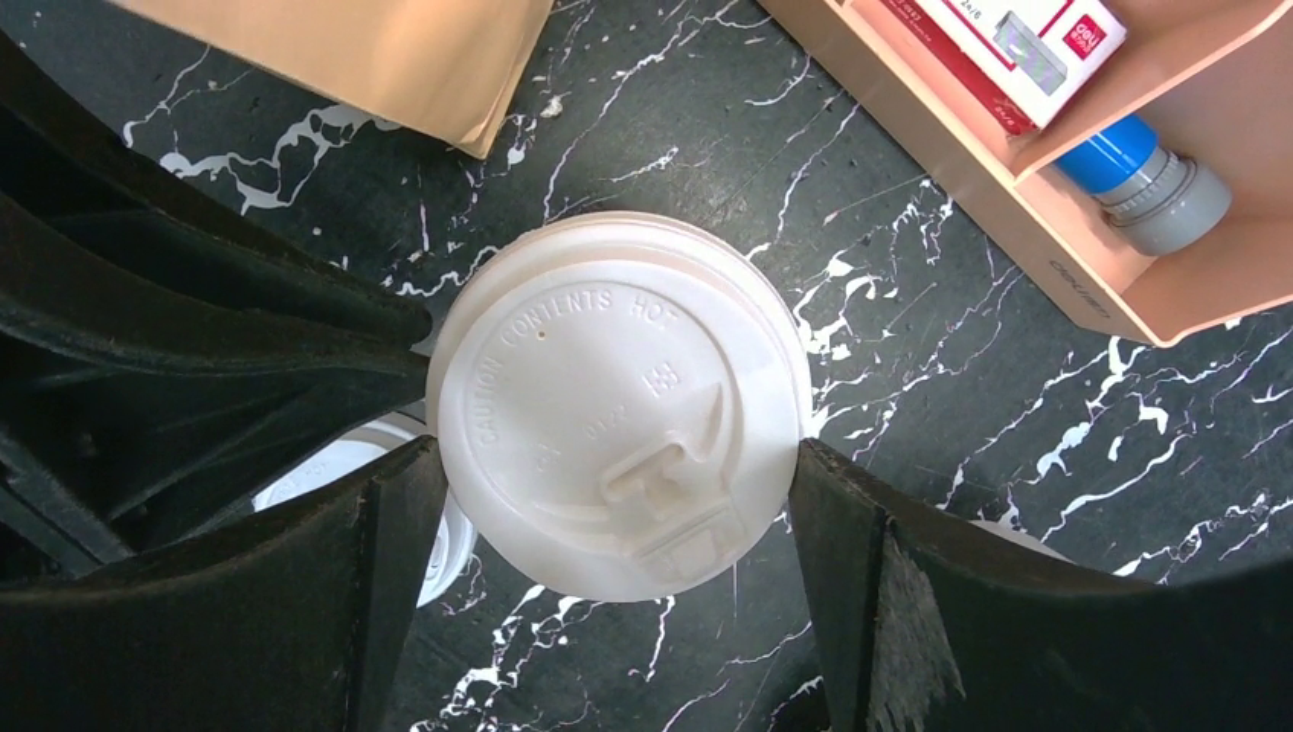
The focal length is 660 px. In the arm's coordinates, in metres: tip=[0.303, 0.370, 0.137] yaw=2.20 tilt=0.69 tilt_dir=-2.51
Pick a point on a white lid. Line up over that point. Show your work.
White lid: at (621, 389)
Where the gripper would land: (612, 450)
Offset right in the image ≈ 0.003 m
Offset up in the image ≈ 0.015 m
Image right, in the arm's axes = (cos(yaw), sin(yaw)) = (cos(2.20), sin(2.20)) = (-0.589, 0.808)
Image up, in the arm's axes = (-sin(yaw), cos(yaw)) = (-0.808, -0.589)
Move = offset right × image right + offset up × image up = 0.003 × (-0.589, 0.808) + 0.015 × (-0.808, -0.589) = (-0.014, -0.006) m
New position = tip + move = (0.303, 0.370) + (-0.014, -0.006) = (0.289, 0.364) m
Distance to move = √((-0.014)² + (-0.006)²) = 0.015 m
Lined up before moving (within 0.02 m)? 0.015 < 0.02, so yes
